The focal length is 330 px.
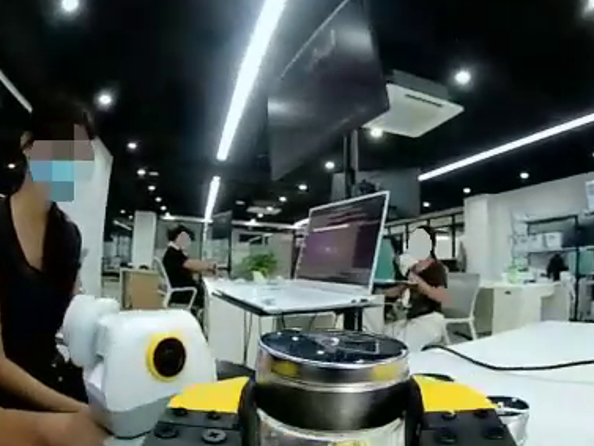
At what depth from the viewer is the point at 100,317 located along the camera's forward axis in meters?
0.16

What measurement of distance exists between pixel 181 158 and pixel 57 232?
17.472 feet

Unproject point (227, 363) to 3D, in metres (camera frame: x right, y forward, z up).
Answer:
(-0.114, 0.490, -0.222)

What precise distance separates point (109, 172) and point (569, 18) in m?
6.49

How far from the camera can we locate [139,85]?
3452 millimetres

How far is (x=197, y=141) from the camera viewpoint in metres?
5.00

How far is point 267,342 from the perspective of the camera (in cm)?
10.6

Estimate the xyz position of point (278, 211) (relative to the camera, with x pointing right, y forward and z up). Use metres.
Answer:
(-0.371, 6.494, 0.216)

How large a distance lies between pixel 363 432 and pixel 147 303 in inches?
222.65

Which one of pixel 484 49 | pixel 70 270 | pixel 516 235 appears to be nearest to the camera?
pixel 70 270

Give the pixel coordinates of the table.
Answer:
[586, 445]

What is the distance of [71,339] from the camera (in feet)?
0.50

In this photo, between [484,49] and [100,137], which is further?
[100,137]

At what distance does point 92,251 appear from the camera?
446.8 centimetres

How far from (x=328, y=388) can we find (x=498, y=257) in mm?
6039

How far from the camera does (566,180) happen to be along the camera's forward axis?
4.15 metres

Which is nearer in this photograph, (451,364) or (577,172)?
(451,364)

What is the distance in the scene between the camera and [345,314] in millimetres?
861
